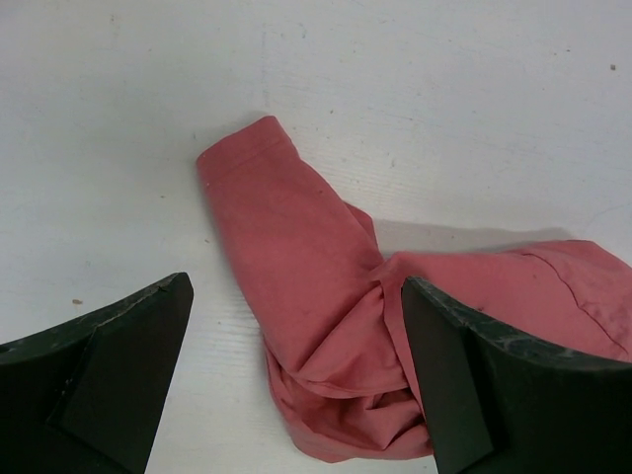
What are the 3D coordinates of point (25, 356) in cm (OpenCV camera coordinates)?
(-5.3, 2.2, 7.2)

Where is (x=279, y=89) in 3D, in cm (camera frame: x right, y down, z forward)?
(-2.3, -12.1, 30.9)

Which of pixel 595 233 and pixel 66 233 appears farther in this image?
pixel 595 233

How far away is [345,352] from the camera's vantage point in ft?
0.98

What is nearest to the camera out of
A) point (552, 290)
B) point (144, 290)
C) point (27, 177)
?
point (144, 290)

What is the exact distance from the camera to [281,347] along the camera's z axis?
0.29 meters

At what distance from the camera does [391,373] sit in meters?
0.30

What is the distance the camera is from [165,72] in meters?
0.29

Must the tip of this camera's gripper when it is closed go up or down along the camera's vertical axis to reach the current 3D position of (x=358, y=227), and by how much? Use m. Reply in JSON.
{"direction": "up", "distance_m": 0.027}

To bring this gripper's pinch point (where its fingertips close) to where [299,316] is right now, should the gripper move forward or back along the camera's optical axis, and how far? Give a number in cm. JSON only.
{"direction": "forward", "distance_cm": 14.5}

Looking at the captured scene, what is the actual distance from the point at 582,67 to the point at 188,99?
0.37 m

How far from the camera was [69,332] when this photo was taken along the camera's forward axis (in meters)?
0.09

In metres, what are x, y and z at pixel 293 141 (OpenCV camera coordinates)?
(-0.012, -0.081, 0.316)

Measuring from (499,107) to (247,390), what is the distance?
338 millimetres

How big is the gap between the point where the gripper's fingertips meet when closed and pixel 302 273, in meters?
0.15

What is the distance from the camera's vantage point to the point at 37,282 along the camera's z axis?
0.28 metres

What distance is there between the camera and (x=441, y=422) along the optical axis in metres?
0.11

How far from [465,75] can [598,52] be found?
0.15 m

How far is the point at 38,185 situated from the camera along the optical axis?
27.8 cm

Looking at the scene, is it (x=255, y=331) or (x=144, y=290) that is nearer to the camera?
(x=144, y=290)

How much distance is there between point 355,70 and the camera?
12.65 inches

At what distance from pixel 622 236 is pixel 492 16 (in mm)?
261

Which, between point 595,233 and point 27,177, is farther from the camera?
point 595,233

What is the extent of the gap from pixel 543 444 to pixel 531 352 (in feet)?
0.06

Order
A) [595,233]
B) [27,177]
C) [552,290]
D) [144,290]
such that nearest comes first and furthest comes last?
1. [144,290]
2. [27,177]
3. [552,290]
4. [595,233]

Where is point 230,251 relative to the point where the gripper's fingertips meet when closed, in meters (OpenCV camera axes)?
(-0.052, -0.009, 0.138)

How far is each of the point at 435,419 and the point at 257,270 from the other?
0.19 m
